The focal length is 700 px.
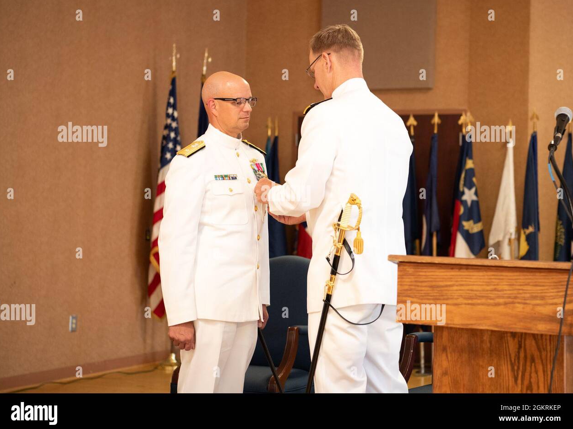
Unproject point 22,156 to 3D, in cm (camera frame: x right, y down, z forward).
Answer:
(-180, -40, 474)

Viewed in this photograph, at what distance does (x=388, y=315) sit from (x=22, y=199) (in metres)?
3.33

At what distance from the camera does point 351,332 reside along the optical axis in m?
2.14

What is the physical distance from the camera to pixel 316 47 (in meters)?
2.38

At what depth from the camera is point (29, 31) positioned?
4797mm

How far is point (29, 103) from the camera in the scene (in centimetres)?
479

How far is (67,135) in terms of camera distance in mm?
5116

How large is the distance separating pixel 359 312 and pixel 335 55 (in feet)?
2.83

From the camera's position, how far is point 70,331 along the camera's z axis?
522cm

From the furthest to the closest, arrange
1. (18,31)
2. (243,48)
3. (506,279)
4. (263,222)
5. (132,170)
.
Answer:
1. (243,48)
2. (132,170)
3. (18,31)
4. (263,222)
5. (506,279)

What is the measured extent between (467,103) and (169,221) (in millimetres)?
4887

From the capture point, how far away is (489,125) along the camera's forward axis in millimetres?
6519

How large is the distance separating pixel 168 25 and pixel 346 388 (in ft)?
16.3

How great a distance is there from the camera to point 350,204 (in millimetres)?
2160

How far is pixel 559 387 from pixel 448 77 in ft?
17.9

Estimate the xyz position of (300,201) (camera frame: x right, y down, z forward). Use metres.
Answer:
(0.04, -0.04, 2.17)

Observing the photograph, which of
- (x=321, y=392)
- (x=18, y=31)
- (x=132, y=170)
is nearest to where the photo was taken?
(x=321, y=392)

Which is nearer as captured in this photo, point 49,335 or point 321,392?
point 321,392

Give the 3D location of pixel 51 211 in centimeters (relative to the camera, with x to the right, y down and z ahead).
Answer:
(-170, -2, 502)

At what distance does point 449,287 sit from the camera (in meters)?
1.75

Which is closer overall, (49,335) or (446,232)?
(49,335)

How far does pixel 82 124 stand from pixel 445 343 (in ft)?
13.3
